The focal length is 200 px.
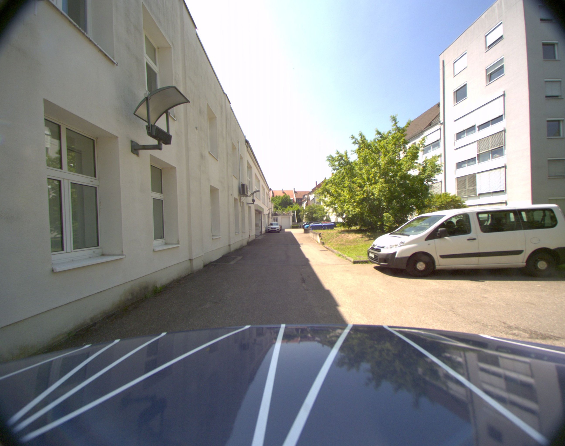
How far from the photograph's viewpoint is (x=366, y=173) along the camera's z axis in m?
13.4

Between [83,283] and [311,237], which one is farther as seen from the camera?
[311,237]

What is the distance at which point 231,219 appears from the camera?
11.2 metres

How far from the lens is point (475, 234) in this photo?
5287 millimetres

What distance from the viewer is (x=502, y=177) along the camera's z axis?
1716 centimetres

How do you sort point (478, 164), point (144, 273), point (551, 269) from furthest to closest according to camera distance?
point (478, 164)
point (551, 269)
point (144, 273)

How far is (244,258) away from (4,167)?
317 inches

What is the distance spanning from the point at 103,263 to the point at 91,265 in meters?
0.17

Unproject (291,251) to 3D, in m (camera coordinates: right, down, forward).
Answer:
(0.48, 1.64, 12.44)

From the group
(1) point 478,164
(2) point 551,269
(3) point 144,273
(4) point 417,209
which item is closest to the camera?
(3) point 144,273

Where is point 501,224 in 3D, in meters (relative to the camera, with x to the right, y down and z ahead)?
(7.30, -0.03, 6.64)

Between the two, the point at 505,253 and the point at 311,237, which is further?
the point at 311,237

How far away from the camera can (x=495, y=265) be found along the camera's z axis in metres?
5.19

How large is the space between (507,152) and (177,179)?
82.2 ft

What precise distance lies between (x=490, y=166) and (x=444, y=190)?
4900mm

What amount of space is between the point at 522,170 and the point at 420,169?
12136 mm

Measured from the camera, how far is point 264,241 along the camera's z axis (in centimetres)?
1896

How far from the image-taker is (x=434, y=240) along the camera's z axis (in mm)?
5312

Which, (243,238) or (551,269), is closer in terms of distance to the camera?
(551,269)

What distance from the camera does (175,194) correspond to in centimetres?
574

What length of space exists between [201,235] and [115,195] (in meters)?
3.62

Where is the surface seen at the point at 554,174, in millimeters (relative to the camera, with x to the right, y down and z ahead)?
(21089, -3931, 15432)

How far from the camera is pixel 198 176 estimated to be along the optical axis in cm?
708
